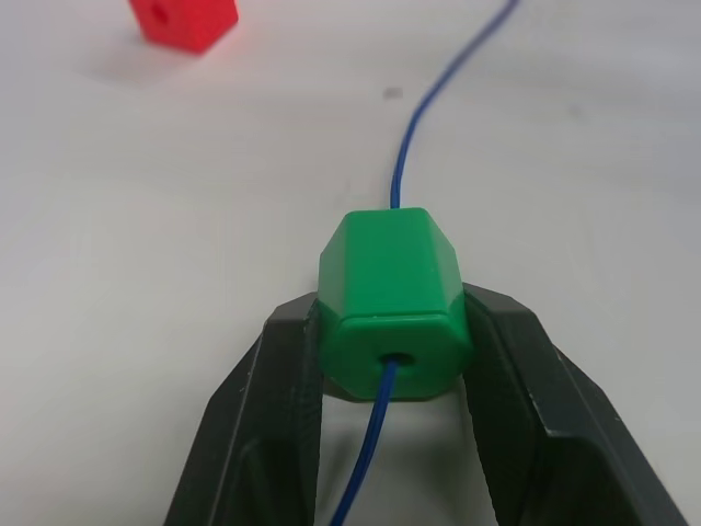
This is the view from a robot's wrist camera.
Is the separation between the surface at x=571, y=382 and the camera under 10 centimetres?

yep

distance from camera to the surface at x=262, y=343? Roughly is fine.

approximately 7 centimetres

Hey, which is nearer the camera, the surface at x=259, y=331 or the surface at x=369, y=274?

the surface at x=369, y=274

